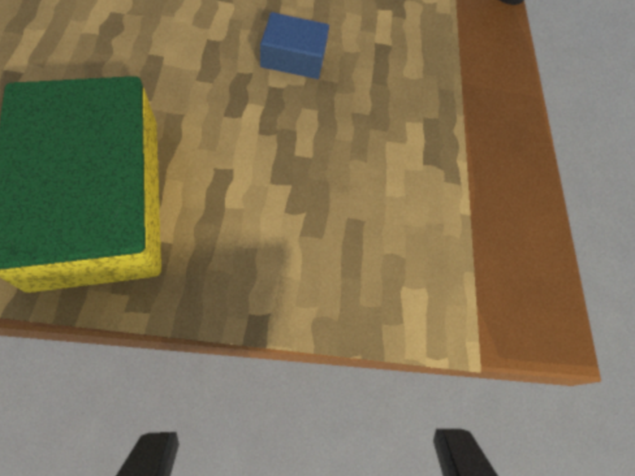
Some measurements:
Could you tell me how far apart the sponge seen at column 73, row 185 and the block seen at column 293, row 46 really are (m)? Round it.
0.16m
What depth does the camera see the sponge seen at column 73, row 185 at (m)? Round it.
0.20m
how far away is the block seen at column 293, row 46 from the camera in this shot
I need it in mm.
275mm
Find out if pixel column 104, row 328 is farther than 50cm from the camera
no
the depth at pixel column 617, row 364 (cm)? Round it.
115cm
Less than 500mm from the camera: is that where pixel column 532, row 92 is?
yes
